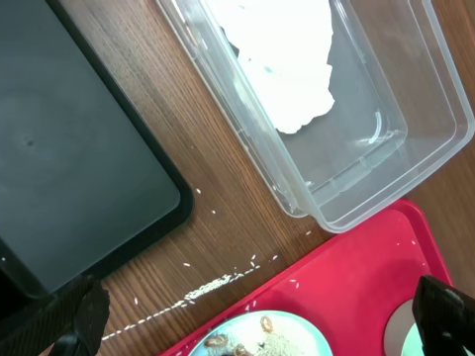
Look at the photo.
**from the fingertips, is the crumpled napkin at (284, 59) under 0.59 metres away
(Y/N)**
Y.

**Quick one: fingertip distance to the black tray at (33, 148)? Answer in a sentence.**
That's about 0.285 metres.

